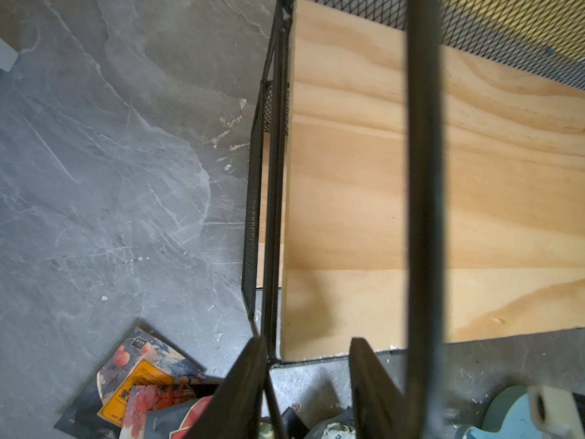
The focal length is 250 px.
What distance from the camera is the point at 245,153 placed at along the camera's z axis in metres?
0.268

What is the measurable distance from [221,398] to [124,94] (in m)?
0.274

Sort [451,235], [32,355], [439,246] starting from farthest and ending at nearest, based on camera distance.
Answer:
[32,355] > [451,235] > [439,246]

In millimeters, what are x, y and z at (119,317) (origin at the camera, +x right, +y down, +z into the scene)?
(-159, 84, 235)

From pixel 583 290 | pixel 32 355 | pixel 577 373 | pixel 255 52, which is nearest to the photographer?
pixel 583 290

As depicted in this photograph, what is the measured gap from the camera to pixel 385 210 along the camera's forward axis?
0.121 meters

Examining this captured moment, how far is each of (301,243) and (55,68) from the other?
28.3 cm

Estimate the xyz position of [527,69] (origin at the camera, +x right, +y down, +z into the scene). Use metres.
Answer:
(0.173, -0.103, 0.169)

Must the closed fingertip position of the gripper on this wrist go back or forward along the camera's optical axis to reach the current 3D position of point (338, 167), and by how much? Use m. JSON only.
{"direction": "forward", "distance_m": 0.021}

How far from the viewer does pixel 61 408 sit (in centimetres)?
22.4

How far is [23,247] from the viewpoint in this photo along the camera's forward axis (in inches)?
8.63

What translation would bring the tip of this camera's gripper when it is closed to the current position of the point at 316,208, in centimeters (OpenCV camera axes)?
(0.7, -5.3, 1.6)

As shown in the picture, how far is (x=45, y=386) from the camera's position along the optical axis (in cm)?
22.1

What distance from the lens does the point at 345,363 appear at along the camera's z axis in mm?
291

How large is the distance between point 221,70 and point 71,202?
0.610ft

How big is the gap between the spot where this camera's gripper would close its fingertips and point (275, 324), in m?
0.017

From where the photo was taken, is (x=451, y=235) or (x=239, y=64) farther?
(x=239, y=64)

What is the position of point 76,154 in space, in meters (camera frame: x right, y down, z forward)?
(-0.195, -0.055, 0.230)

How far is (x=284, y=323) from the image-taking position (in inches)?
4.12

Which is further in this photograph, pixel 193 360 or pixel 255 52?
pixel 255 52

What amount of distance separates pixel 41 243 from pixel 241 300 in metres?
0.179

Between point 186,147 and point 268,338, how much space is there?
0.693ft

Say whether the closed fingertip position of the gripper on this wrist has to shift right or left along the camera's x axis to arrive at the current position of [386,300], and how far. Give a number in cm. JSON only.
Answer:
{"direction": "right", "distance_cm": 4.1}

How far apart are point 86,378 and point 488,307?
320 millimetres

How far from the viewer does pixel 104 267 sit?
234 mm

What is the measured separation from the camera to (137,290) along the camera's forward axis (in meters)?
0.240
